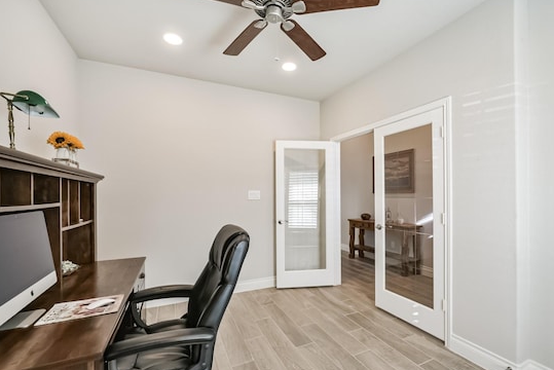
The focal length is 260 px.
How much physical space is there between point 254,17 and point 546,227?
107 inches

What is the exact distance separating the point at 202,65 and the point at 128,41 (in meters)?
0.72

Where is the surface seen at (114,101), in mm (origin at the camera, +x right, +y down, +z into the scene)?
(-1811, -937, 3104)

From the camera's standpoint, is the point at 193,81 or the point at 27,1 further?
the point at 193,81

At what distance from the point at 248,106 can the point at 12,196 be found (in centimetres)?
273

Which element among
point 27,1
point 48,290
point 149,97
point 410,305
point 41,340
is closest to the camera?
point 41,340

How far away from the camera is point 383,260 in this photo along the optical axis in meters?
2.85

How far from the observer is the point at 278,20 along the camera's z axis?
5.92ft

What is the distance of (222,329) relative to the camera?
8.40 feet

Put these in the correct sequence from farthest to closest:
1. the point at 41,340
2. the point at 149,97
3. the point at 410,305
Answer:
1. the point at 149,97
2. the point at 410,305
3. the point at 41,340

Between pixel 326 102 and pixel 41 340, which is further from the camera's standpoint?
pixel 326 102

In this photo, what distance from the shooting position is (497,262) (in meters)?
1.80

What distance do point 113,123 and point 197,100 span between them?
38.8 inches

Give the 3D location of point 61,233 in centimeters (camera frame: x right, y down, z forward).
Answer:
(-136, 31, 175)

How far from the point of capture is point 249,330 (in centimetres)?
252

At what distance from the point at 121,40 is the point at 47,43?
0.57 m

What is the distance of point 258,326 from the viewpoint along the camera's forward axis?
2593 mm

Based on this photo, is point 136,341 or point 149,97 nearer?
point 136,341

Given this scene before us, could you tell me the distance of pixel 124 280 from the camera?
5.89 feet

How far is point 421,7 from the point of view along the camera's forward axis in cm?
202

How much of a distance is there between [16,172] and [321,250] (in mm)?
3229

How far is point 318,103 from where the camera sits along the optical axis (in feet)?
13.7

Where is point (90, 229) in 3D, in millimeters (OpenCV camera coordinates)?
(-1615, 396, 2395)
